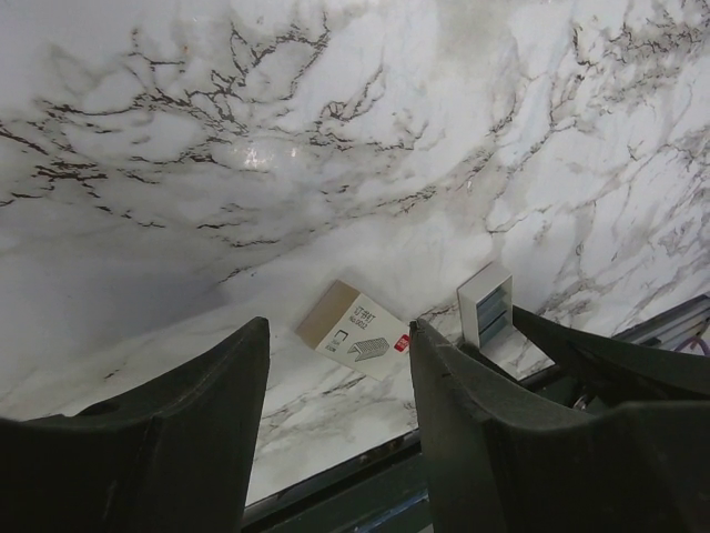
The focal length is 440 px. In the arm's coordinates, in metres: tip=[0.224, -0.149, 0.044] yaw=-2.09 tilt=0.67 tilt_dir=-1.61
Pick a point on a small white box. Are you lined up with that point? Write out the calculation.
Small white box: at (486, 293)
Where the gripper would land if it went straight down: (294, 282)
Offset right in the image ≈ 0.113 m
Offset up in the image ≈ -0.048 m
Image right, in the arm's axes = (cos(yaw), sin(yaw)) = (cos(-2.09), sin(-2.09)) = (-0.496, -0.868)
Image up, in the arm's axes = (-sin(yaw), cos(yaw)) = (0.868, -0.496)
Move = offset right × image right + offset up × image up = 0.113 × (-0.496, -0.868) + (-0.048) × (0.868, -0.496) = (-0.098, -0.074) m
Goal = tip + move = (0.224, -0.149) + (-0.098, -0.074) = (0.126, -0.223) m
Length of the move = √((-0.098)² + (-0.074)²) = 0.123 m
Lined up (within 0.02 m)? 0.123 ≥ 0.02, so no
